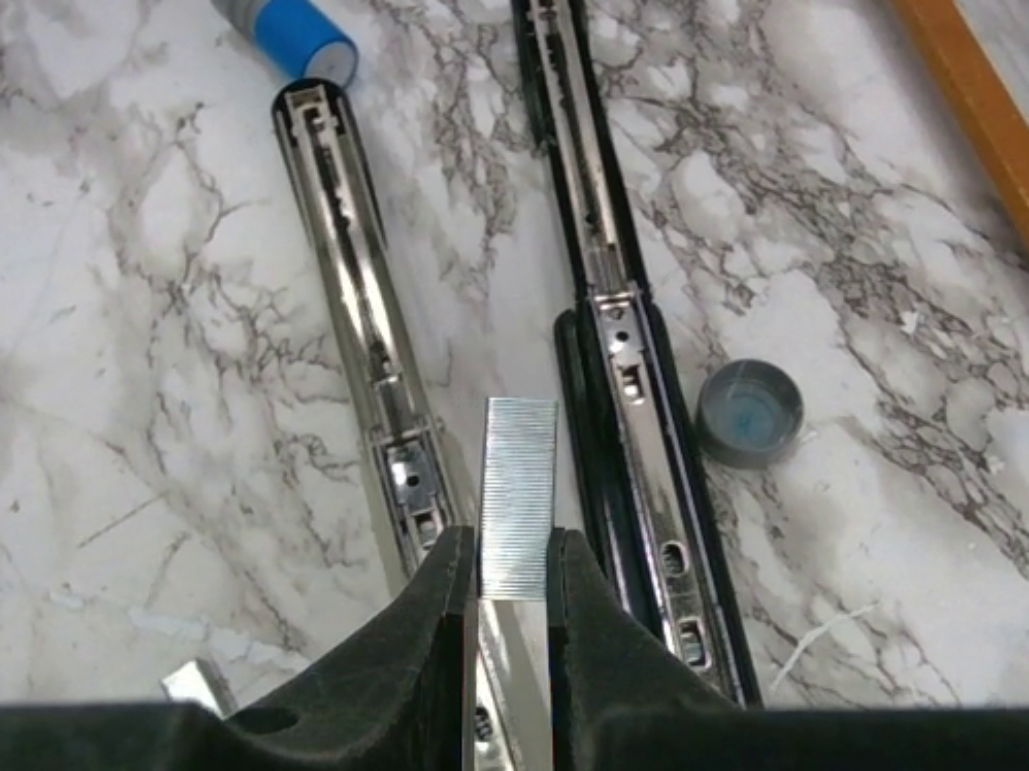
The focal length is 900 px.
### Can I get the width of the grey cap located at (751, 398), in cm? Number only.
3.3

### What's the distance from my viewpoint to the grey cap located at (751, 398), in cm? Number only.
28.4

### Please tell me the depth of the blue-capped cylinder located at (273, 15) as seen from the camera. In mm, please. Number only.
329

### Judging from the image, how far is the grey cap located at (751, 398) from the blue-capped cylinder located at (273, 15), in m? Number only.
0.224

